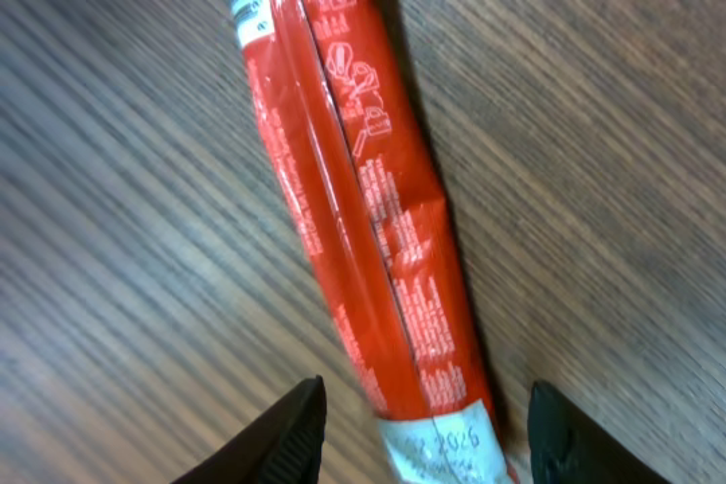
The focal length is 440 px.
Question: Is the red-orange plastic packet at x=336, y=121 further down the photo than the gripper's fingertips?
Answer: no

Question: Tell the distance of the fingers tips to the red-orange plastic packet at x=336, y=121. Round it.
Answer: about 6 cm

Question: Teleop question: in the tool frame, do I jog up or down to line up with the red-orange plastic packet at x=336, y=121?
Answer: up

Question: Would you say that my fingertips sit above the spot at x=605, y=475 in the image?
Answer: yes

